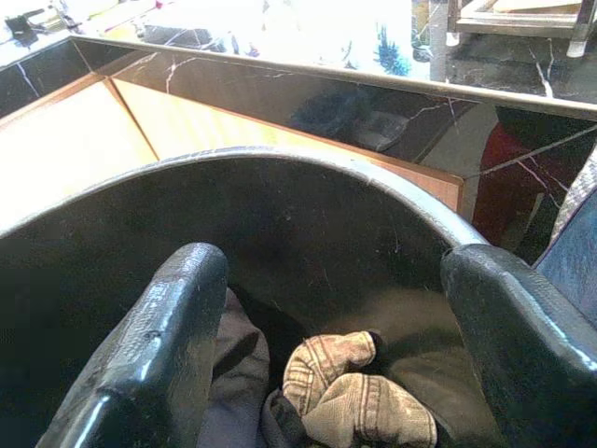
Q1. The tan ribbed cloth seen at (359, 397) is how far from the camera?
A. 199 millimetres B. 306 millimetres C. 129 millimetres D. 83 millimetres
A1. A

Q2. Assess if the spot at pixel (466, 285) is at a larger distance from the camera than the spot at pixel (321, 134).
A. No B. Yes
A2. A

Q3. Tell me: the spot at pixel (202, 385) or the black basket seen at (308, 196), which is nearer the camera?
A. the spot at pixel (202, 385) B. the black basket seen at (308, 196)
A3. A

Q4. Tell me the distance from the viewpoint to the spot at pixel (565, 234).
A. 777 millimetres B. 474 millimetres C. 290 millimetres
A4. C

